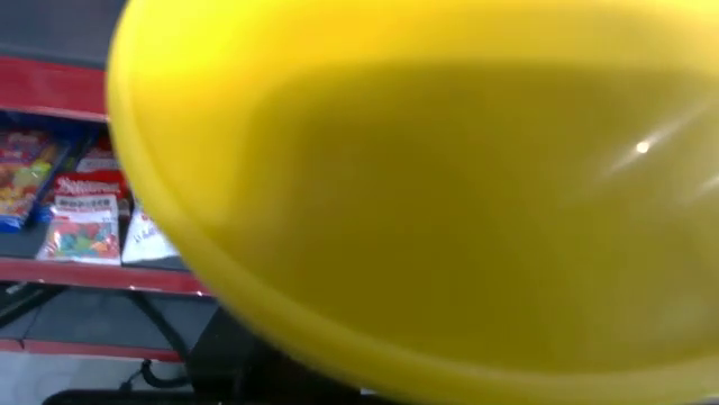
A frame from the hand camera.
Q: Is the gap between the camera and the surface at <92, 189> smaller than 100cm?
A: Yes
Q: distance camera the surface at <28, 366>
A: Roughly 96.3cm.
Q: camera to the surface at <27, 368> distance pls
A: I'd say 96.2cm.
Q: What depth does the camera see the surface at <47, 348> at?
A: 92.9cm, roughly.
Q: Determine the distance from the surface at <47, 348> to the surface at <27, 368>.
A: ~10.7cm
